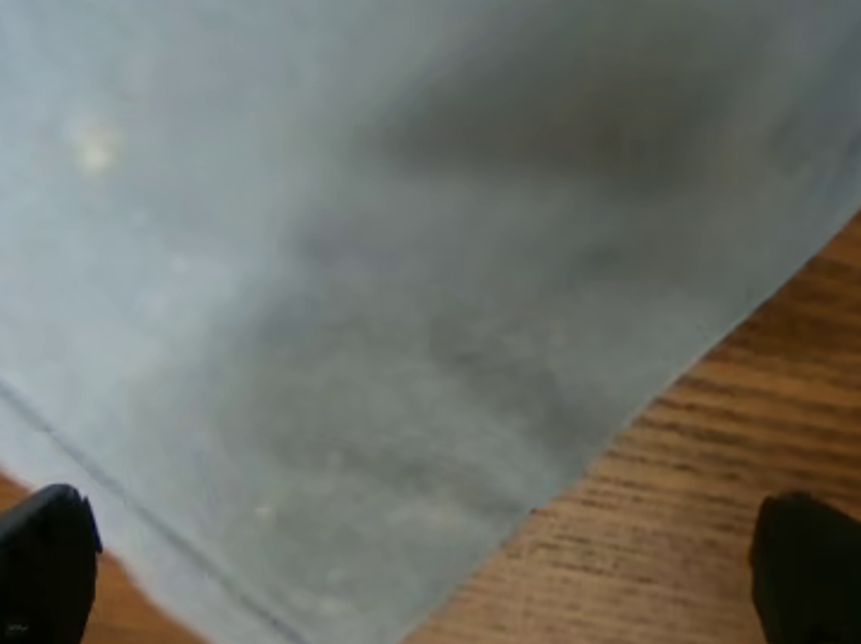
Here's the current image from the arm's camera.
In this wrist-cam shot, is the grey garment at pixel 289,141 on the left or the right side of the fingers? left
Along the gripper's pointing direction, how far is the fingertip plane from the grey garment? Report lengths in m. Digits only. 0.051
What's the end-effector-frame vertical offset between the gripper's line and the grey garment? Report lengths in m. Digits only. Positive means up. 0.034
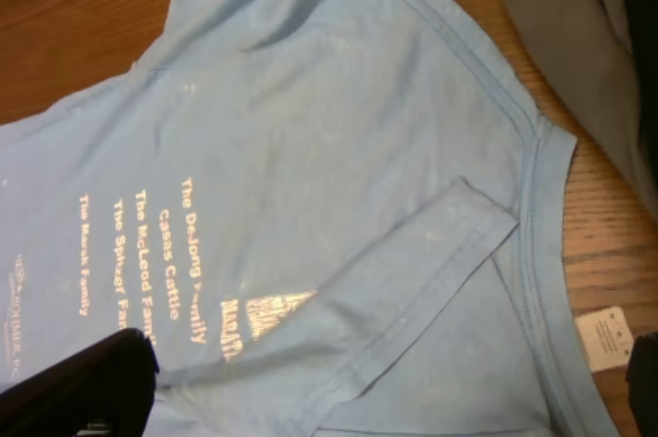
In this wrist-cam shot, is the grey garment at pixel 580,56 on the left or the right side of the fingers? right
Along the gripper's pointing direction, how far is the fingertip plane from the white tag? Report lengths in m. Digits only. 0.124
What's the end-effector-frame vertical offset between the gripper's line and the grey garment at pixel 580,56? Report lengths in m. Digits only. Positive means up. 0.022
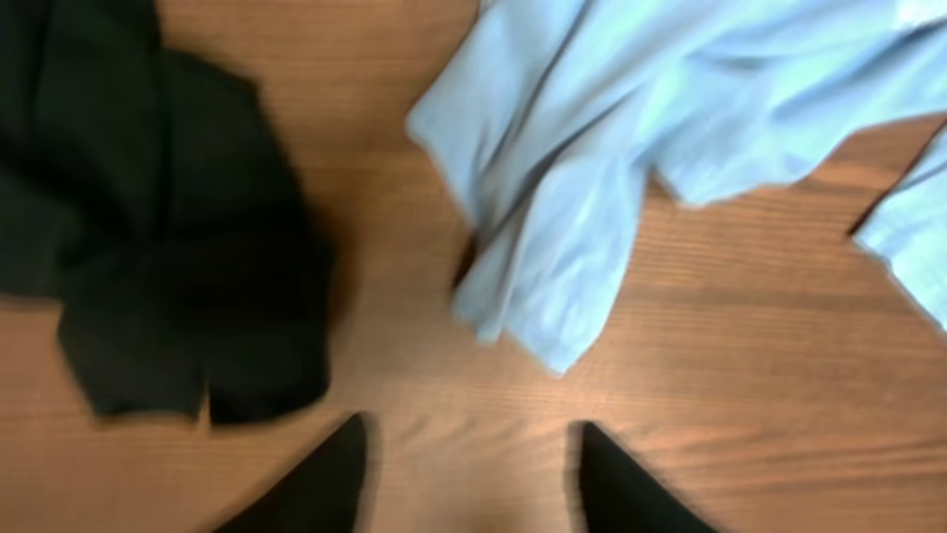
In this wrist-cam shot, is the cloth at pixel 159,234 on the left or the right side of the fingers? left
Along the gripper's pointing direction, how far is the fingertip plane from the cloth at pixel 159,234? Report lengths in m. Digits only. 0.155
